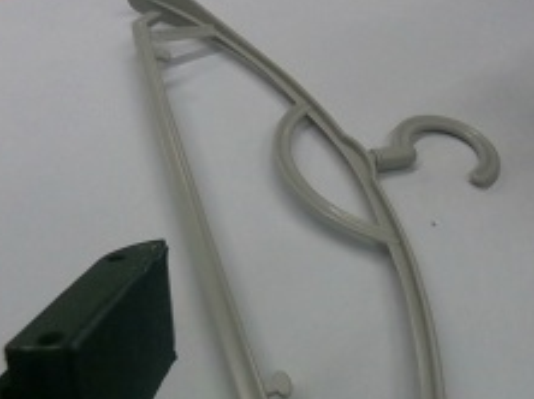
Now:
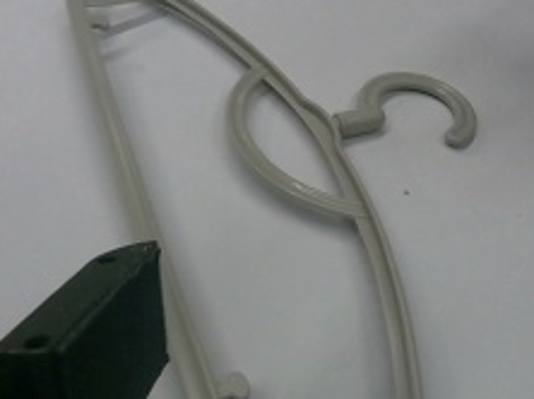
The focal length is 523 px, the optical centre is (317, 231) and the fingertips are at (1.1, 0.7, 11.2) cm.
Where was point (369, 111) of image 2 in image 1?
[402, 149]
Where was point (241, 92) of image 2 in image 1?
[287, 125]
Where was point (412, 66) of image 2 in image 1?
[442, 110]
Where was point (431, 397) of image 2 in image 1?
out of view
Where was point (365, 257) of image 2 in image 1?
[396, 279]
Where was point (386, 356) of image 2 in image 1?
[413, 368]
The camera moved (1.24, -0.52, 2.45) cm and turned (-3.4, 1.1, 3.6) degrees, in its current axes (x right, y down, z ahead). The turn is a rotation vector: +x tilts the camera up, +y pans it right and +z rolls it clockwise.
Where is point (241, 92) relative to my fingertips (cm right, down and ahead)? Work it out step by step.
Same point in image 1: (287, 125)
Lens distortion: small
Corrected for the turn = (287, 125) rotated by (3.4, -1.1, -3.6) degrees = (269, 95)
Parallax in x = 269 - 241 = 28 px
Pixels from centre = 269 - 317 = -48 px
Depth = (focal length · move right - pixels from centre · move ahead) / parallax = (523 · 1.24 - (-48) · 2.45) / 28 = (648.52 - (-117.6)) / 28 = 766.12 / 28 = 27.4 cm
Right of the camera = (x - centre x) · depth / focal length = (241 - 317) · 27.4 / 523 = -4.0 cm
Down from the camera = (y - centre y) · depth / focal length = (92 - 231) · 27.4 / 523 = -7.3 cm
Offset = (right, down, depth) - fingertips = (-4.0, -7.3, 27.4) - (1.1, 0.7, 11.2) = (-5.1, -8.0, 16.2) cm
Is that point where the fingertips would close? no
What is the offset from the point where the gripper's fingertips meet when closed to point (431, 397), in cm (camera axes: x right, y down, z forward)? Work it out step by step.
Same point in image 1: out of view, so can't triangulate
Depth ≈ 17.7 cm
Right of the camera = (x - centre x) · depth / focal length = (431 - 317) · 17.7 / 523 = 3.9 cm
Down from the camera = (y - centre y) · depth / focal length = (397 - 231) · 17.7 / 523 = 5.6 cm
Offset = (right, down, depth) - fingertips = (3.9, 5.6, 17.7) - (1.1, 0.7, 11.2) = (2.8, 4.9, 6.5) cm
Is that point where the fingertips would close? no
